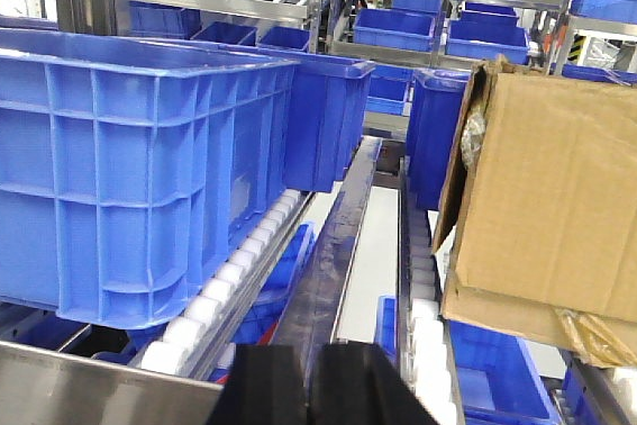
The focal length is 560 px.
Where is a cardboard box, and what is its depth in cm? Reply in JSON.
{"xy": [565, 195], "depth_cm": 40.1}
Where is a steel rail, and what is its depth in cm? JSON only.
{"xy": [49, 414], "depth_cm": 31.2}
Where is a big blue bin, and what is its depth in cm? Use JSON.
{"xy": [116, 162], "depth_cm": 33.4}
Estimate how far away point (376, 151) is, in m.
1.023
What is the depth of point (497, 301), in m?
0.442
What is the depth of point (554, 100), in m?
0.388
